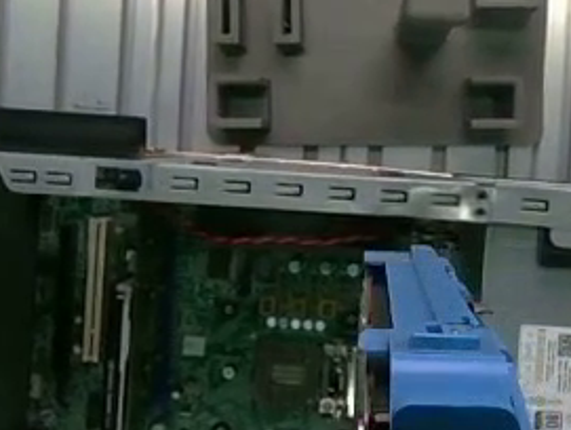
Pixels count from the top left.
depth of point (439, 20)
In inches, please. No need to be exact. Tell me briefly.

I'd say 15 inches.

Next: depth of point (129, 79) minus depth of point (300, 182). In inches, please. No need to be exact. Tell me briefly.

By about 7 inches.

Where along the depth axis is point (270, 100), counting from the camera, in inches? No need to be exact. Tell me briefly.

Approximately 20 inches.

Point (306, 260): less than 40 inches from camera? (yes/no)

yes

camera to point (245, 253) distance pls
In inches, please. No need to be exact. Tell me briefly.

It's 20 inches away.

